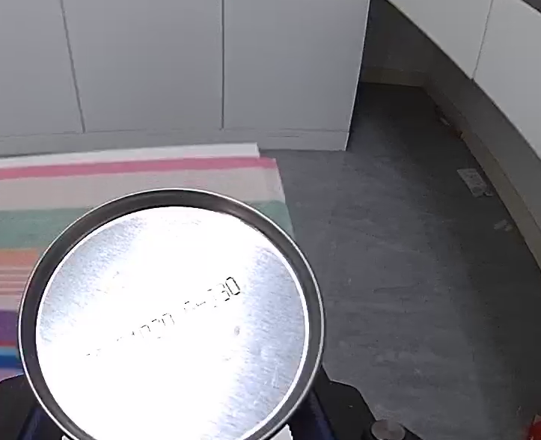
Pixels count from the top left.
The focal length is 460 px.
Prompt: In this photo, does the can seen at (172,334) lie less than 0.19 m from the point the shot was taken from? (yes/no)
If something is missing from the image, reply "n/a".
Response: Yes.

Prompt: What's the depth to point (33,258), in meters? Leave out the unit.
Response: 0.58

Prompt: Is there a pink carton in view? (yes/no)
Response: No.

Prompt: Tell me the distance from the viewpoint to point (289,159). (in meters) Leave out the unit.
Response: 1.57

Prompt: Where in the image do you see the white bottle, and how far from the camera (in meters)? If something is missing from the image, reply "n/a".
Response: n/a

